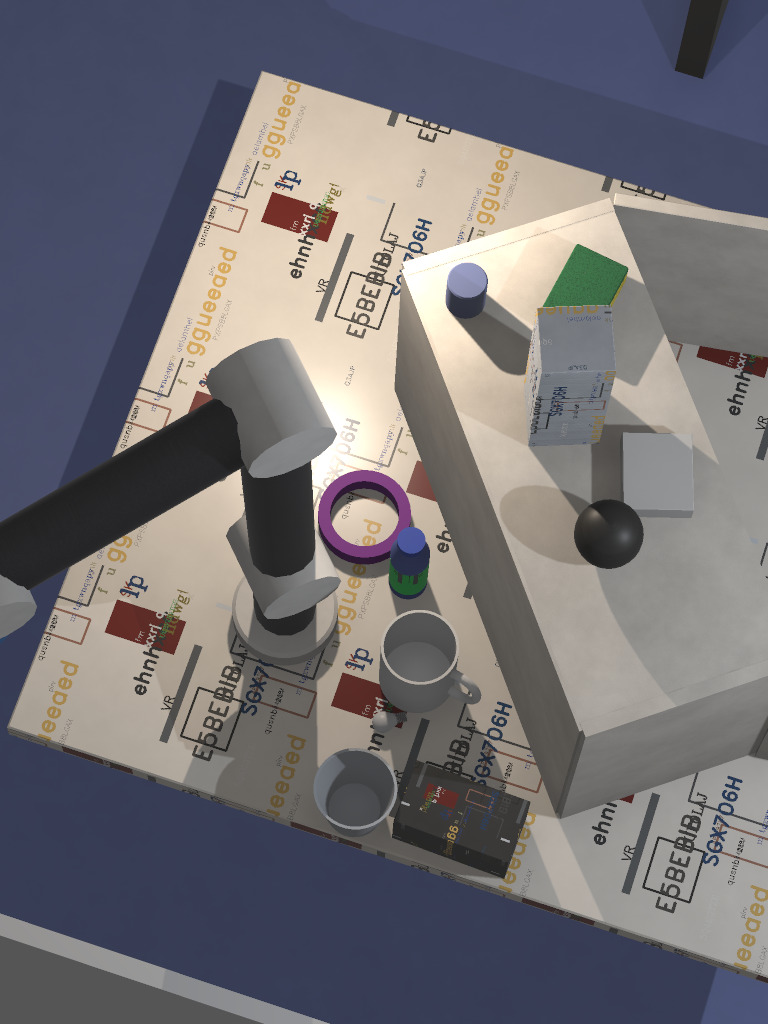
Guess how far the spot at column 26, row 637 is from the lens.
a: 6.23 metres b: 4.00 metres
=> b: 4.00 metres
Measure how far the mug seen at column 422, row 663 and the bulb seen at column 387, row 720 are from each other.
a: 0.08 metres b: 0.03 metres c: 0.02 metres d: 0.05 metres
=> a: 0.08 metres
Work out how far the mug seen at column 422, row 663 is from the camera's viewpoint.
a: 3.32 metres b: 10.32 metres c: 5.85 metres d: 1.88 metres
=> a: 3.32 metres
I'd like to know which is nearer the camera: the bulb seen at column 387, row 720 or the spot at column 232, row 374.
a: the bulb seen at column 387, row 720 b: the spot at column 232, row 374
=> b: the spot at column 232, row 374
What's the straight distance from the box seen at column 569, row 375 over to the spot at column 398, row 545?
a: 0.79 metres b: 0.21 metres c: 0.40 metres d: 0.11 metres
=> c: 0.40 metres
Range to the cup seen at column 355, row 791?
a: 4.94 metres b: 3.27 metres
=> b: 3.27 metres
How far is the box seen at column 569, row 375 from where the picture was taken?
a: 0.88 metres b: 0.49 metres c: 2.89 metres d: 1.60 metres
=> c: 2.89 metres
